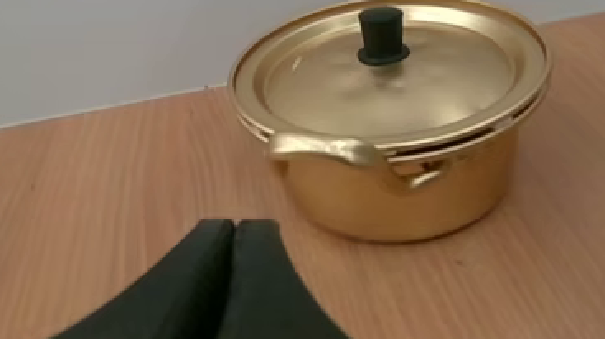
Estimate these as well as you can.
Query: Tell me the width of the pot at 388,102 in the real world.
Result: 15.5 centimetres
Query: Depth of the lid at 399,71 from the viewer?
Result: 32.7 centimetres
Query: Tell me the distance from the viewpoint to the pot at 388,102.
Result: 30.6 centimetres
